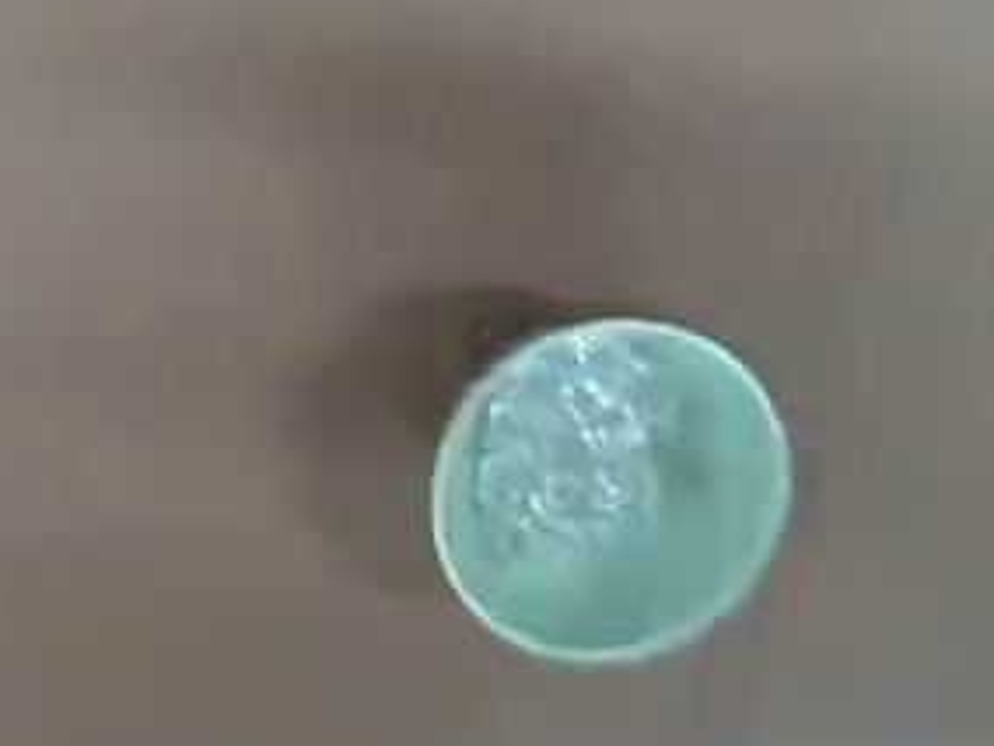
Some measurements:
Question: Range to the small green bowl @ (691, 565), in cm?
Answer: 49.0 cm

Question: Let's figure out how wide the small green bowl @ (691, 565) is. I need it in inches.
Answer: 5.1 in

